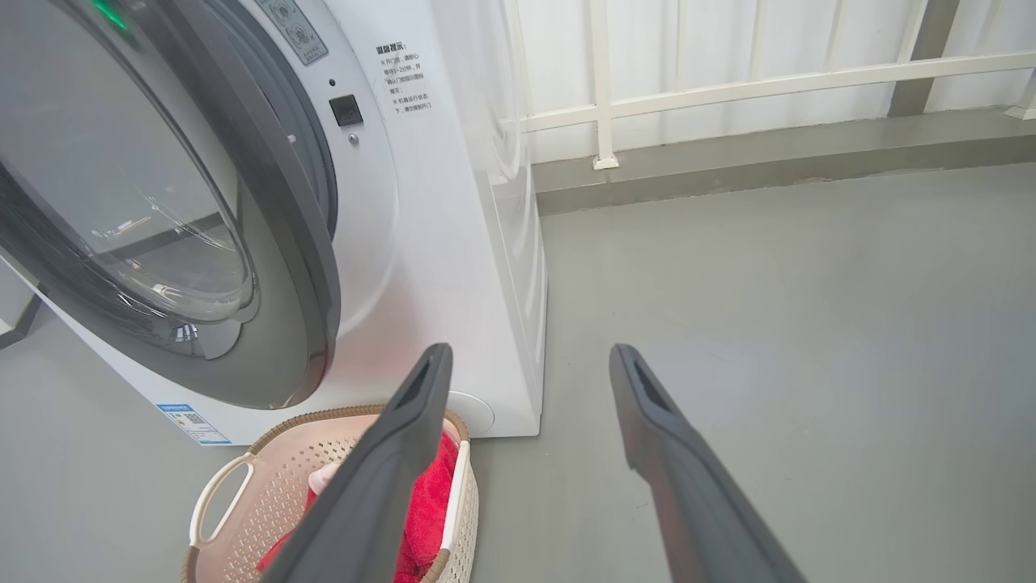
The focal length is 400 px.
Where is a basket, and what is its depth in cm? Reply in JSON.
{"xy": [311, 442], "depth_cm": 50.3}
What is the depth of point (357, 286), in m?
0.42
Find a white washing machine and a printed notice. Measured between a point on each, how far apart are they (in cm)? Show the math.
White washing machine: at (271, 219), depth ≈ 23.4 cm
Printed notice: at (405, 83), depth ≈ 29.2 cm
Gap across the image ≈ 12.9 cm
Depth gap = 29.2 - 23.4 = 5.8 cm
Total distance = sqrt(gap across the image^2 + depth gap^2) = sqrt(12.9^2 + 5.8^2) = 14.1 cm
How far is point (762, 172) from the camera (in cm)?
102.1
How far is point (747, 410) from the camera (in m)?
0.53
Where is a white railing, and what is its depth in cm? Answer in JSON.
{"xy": [908, 70], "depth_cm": 93.9}
